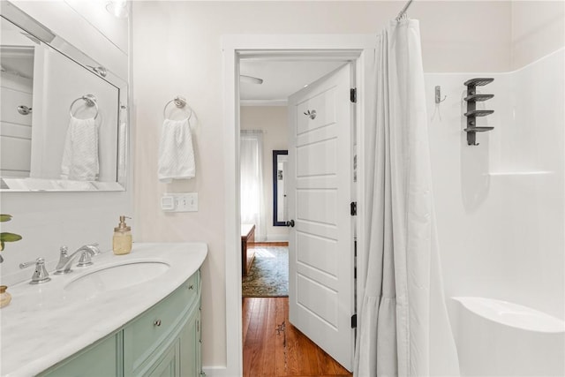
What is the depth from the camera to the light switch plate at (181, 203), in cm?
167.1
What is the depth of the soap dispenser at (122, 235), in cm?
136.8
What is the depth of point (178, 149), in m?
1.598
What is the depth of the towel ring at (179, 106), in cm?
165.2
